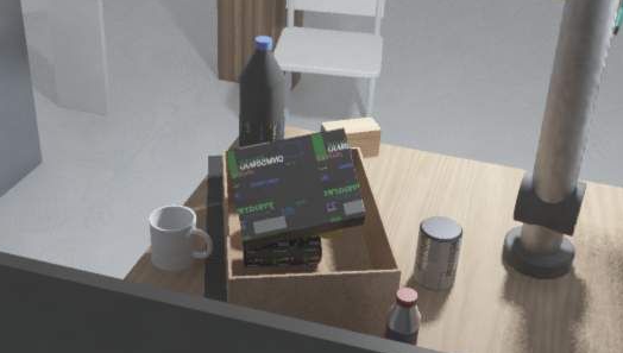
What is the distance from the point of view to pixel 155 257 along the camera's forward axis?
1.397 m

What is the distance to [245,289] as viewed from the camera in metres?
1.212

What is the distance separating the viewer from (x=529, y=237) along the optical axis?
1.422 m

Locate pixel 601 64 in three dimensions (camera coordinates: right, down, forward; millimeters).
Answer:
(431, -166, 1178)

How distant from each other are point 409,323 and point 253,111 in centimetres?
54.7

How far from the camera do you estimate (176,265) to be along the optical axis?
4.569 feet

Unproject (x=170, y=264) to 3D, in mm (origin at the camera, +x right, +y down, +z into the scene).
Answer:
(-238, 149, 1390)

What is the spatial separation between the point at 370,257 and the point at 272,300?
275mm

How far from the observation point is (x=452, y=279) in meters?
1.382

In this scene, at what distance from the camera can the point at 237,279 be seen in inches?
47.26

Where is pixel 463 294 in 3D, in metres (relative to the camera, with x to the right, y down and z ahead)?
(0.260, 0.202, 1.380)

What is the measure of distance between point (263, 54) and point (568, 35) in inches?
22.54

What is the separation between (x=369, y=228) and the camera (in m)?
1.451

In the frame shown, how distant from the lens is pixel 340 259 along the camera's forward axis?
1439 millimetres

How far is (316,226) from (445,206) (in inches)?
16.12

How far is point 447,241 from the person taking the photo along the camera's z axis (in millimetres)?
1327

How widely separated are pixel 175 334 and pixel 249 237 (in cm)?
41.5
